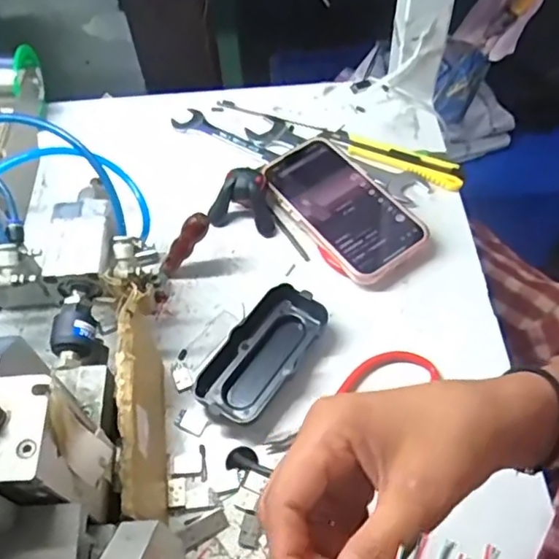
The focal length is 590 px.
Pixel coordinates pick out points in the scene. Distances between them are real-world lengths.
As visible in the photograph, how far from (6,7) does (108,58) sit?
614 millimetres

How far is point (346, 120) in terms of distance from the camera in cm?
57.5

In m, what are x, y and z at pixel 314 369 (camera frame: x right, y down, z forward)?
(0.026, 0.067, 0.435)

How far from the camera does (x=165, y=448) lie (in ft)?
1.333

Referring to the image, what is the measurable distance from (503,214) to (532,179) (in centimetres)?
7.7

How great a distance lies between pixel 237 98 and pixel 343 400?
1.418 feet

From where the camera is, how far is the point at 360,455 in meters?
0.233

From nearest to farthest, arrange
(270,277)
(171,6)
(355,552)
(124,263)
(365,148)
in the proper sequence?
(355,552) → (124,263) → (270,277) → (365,148) → (171,6)

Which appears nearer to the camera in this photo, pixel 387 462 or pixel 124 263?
pixel 387 462

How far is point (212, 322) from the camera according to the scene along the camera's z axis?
1.510 feet

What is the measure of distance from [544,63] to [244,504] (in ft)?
2.894

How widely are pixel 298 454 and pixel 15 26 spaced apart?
6.135ft

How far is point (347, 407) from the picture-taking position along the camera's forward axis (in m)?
0.239

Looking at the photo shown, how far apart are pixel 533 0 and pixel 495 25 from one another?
5.8 cm

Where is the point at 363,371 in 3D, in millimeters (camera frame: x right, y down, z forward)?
(62, 68, 433)

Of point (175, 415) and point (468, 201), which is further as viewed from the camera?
point (468, 201)

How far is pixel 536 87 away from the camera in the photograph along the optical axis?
3.254 feet

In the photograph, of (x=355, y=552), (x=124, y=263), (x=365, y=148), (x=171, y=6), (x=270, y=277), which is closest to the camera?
(x=355, y=552)

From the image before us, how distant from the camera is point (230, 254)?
495 mm

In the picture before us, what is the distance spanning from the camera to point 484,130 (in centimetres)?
98.3

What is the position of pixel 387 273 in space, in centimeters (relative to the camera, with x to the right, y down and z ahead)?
(8.5, -0.5, 46.0)

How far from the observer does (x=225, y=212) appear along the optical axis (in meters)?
0.509
